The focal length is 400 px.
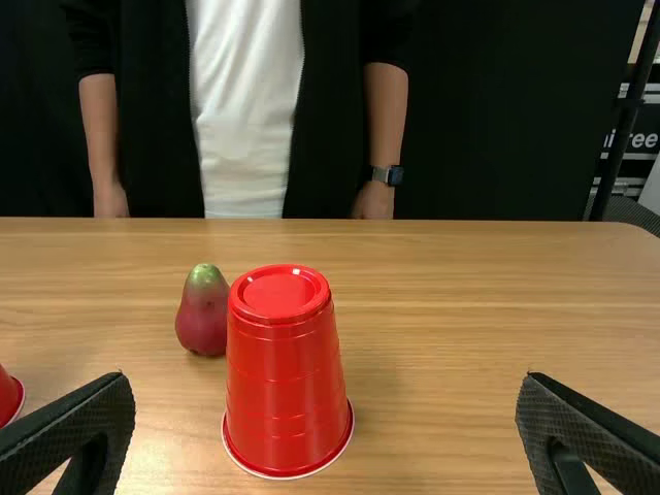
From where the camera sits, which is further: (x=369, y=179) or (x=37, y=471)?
(x=369, y=179)

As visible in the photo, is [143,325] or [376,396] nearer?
[376,396]

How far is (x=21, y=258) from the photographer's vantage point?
1.726 feet

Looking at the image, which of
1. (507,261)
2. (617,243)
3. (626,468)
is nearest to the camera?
(626,468)

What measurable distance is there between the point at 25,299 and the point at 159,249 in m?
0.162

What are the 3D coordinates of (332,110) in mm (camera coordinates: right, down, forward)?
(14, -216, 625)

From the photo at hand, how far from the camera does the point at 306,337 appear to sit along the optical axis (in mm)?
224

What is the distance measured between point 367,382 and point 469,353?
0.102 m

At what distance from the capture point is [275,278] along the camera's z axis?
0.250m

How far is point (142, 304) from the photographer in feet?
1.412

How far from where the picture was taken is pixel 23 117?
72.7cm

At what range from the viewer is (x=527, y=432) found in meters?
0.090

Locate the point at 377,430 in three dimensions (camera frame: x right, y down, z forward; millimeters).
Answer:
(39, 130, 286)

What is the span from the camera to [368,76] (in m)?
0.653

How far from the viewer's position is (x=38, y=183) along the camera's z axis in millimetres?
779

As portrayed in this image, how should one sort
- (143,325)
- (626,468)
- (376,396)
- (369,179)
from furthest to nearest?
(369,179) > (143,325) > (376,396) > (626,468)

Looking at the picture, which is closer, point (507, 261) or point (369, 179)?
point (507, 261)

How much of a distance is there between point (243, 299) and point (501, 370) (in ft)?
0.779

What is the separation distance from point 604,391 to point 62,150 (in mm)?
904

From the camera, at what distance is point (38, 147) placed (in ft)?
2.467

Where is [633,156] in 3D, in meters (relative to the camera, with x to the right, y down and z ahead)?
(1.609, -0.484, 2.052)

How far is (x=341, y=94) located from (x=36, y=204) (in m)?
0.649

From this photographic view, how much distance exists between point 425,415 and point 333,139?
1.518 ft
